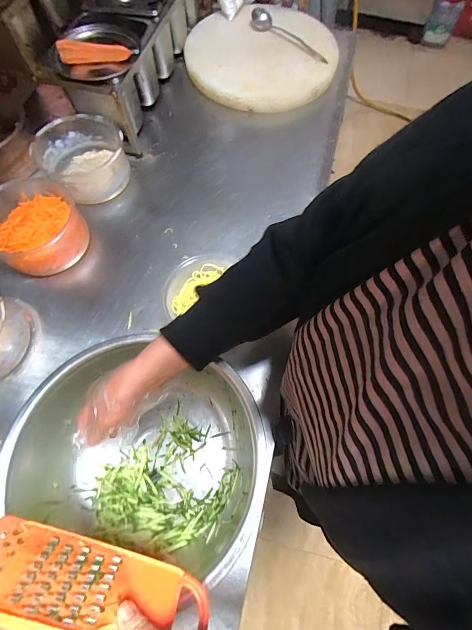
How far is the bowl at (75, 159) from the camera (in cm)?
71.2
